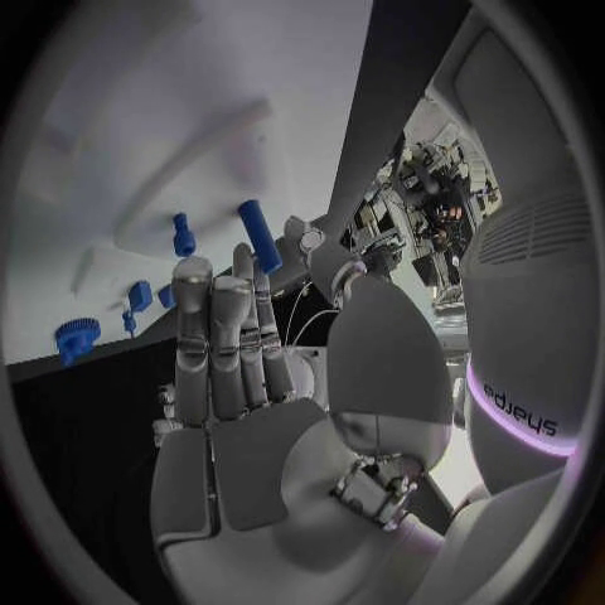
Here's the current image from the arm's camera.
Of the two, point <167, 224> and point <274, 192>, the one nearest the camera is point <167, 224>.
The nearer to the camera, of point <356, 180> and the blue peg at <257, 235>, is the blue peg at <257, 235>.
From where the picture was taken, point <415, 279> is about 253.4cm away.
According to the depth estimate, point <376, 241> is 118.7cm from the camera.
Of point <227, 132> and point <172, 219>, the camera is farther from point <172, 219>.
